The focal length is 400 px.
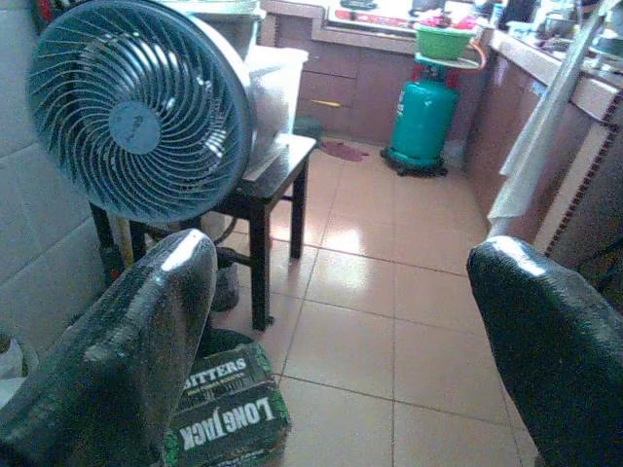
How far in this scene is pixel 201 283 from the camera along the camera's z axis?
0.09 metres

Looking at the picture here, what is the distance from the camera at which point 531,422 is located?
2.98 inches

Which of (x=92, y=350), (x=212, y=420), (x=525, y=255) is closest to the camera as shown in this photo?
(x=92, y=350)

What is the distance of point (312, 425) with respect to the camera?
0.83m

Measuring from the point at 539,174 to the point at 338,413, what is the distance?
84.4 centimetres

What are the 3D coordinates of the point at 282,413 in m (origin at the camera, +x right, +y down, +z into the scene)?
(-0.055, 0.340, 0.717)

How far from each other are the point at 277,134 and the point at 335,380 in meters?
0.60

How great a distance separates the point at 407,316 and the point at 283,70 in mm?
725

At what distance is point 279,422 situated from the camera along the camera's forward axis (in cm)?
70.5

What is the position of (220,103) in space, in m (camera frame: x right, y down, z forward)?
(-0.101, -0.135, 0.425)

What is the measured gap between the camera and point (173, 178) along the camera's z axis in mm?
461

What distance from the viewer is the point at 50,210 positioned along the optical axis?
81.7cm

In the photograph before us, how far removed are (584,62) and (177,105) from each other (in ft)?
3.46

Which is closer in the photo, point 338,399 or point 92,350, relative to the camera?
point 92,350

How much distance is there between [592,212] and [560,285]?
1.07 meters

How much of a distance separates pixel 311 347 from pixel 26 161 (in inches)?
29.10

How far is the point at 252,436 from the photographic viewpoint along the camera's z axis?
68.6 centimetres

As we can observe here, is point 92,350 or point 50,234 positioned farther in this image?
point 50,234

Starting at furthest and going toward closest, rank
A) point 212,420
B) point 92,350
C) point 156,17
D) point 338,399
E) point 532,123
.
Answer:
point 532,123 > point 338,399 > point 212,420 > point 156,17 > point 92,350

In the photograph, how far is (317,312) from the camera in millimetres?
1096

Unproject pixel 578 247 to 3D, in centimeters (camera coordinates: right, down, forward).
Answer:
(67.1, 5.0, 98.5)

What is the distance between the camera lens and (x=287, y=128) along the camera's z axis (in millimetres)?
1009

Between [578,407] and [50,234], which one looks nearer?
[578,407]
